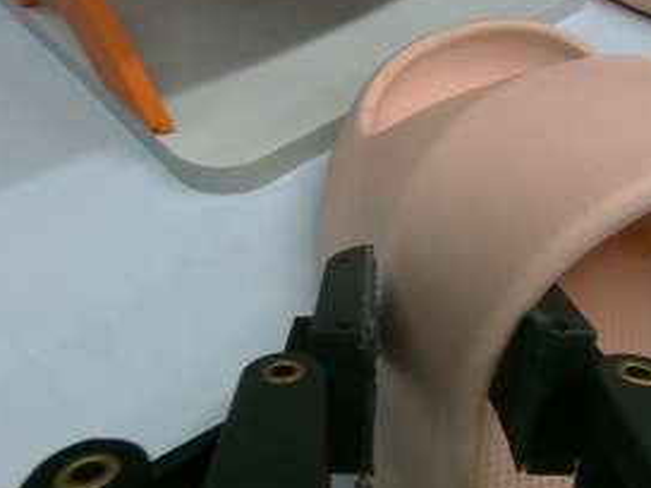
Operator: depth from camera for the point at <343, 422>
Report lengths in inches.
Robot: about 2.7 in
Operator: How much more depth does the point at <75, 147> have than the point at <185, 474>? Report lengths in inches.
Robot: about 5.2 in
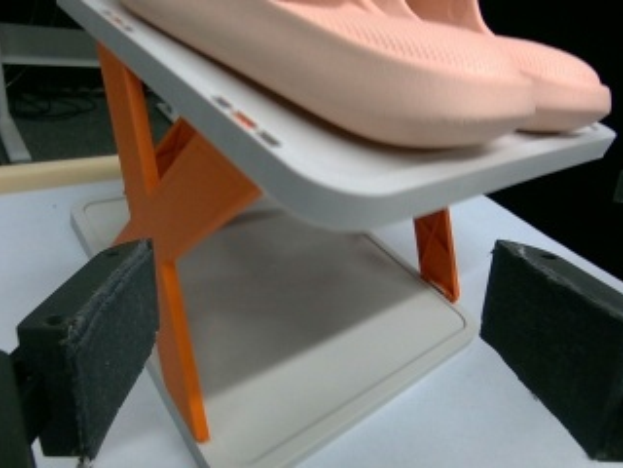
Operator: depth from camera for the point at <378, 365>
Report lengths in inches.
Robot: about 11.2 in
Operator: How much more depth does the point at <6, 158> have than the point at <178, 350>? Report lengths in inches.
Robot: about 50.4 in
